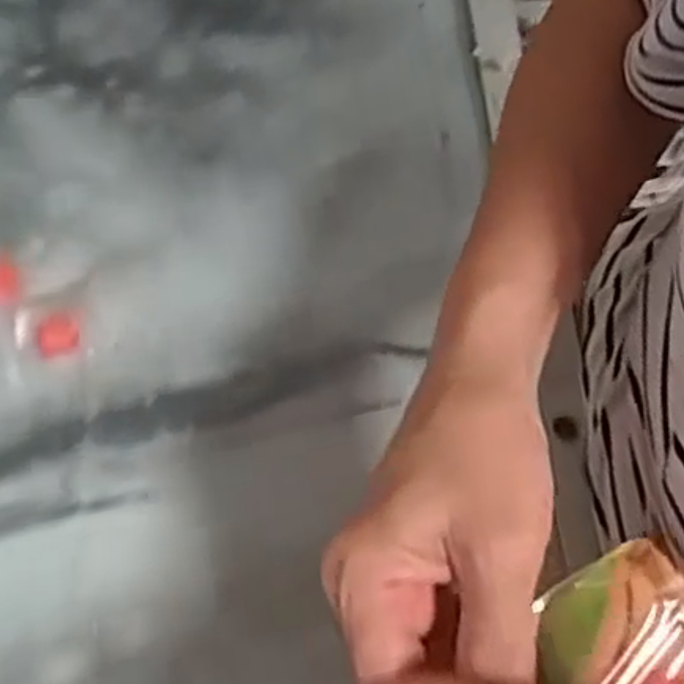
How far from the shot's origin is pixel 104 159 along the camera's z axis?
496mm

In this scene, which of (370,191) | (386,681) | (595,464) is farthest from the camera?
(370,191)

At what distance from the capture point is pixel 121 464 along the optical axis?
447 mm

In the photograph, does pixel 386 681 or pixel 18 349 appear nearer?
pixel 386 681

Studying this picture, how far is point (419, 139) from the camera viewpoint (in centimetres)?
50.2

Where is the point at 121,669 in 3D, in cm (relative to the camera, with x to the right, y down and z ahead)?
(-8.7, 12.9, 42.3)

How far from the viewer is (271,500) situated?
43.8 centimetres

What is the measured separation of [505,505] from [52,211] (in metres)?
0.291

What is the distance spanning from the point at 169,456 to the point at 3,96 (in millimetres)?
214

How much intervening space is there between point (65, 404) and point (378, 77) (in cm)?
22.8

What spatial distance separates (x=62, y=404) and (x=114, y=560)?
7.3cm

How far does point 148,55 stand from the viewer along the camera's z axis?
522 mm

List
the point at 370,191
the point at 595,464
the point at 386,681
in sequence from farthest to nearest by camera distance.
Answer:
the point at 370,191 → the point at 595,464 → the point at 386,681

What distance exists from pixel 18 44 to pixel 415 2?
21.9 centimetres

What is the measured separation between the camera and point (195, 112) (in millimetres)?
507

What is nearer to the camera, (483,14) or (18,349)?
(18,349)

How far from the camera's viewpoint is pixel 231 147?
0.498 m

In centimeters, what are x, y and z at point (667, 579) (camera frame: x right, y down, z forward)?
(9.9, 7.1, 30.3)

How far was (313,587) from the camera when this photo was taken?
1.374ft

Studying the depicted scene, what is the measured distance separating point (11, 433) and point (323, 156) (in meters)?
0.195

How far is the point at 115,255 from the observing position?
1.593ft

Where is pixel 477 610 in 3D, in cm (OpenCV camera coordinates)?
(4.0, 7.6, 29.4)

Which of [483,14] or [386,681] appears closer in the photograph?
[386,681]
